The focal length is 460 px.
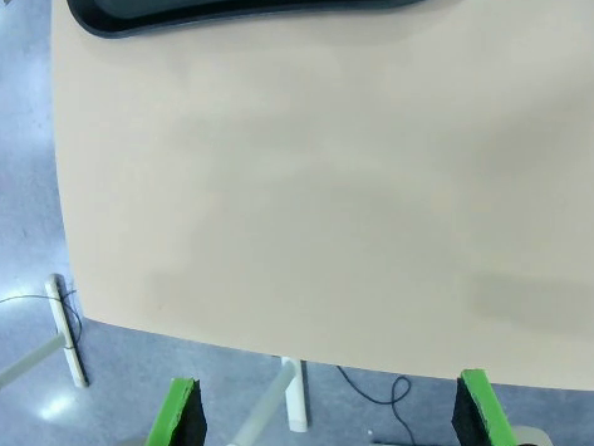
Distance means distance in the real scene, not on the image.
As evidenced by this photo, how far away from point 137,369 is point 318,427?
694mm

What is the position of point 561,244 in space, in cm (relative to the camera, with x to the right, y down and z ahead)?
(13.8, 0.9, 21.0)

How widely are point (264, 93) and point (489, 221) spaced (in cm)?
13.9

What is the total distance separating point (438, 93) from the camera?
0.215 m

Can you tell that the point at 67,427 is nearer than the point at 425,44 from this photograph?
No

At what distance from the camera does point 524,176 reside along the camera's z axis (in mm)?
209

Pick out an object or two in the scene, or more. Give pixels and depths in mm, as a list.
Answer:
- worktop (369,190): 239 mm

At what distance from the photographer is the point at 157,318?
31.3 cm

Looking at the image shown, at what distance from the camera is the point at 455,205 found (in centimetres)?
22.6

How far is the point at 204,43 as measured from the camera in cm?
25.1

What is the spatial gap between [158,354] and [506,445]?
5.101 ft

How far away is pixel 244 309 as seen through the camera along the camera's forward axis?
285 millimetres

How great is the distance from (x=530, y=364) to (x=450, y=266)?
0.078m

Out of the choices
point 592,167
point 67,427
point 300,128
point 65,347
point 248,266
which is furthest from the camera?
point 67,427

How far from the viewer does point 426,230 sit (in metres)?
0.234

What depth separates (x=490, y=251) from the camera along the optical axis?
0.224 m

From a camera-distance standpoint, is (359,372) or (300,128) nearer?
(300,128)

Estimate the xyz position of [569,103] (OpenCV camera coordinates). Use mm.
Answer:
(133, -62, 192)
